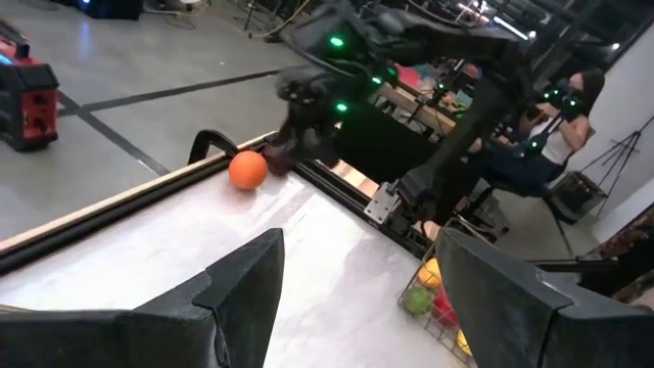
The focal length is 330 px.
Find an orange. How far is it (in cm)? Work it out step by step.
Position in the image: (248, 169)
Opposite edges: (233, 184), (261, 156)
Size in pixels = √((261 − 233)² + (184 − 156)²) = 40 px
Physical size ≈ 7.7 cm
Distance = focal length × physical size / size in pixels = 330 × 7.7 / 40 = 63.5 cm
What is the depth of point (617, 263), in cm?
58.1
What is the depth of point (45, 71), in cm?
136.5
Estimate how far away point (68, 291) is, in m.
0.38
